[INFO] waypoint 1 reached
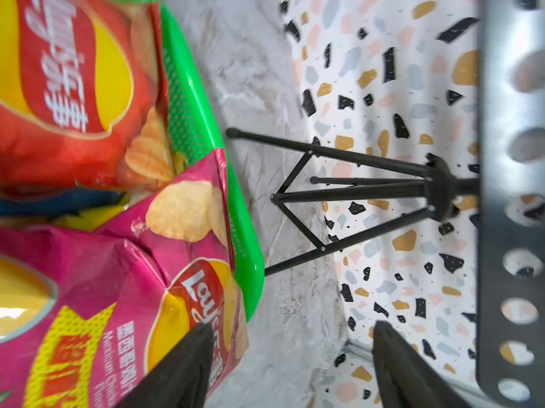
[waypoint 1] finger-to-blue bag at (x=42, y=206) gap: 23 centimeters
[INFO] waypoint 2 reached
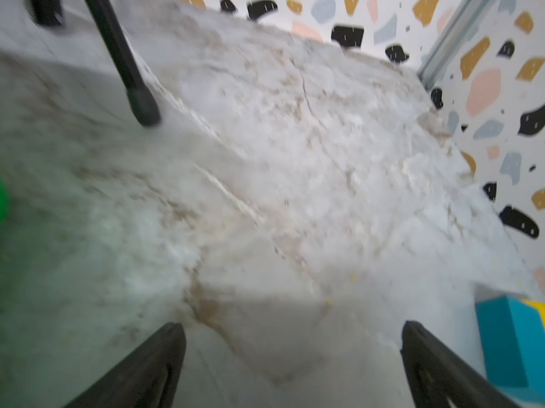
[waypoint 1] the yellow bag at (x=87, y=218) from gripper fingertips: 22 centimeters
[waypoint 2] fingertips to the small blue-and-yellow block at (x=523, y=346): 15 centimeters
